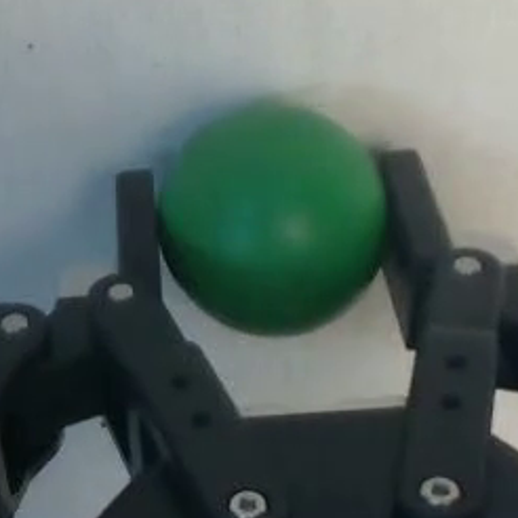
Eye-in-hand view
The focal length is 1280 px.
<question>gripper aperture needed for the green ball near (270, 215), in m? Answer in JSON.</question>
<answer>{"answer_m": 0.046}</answer>
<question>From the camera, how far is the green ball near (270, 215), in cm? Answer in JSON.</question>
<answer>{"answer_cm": 23.4}</answer>
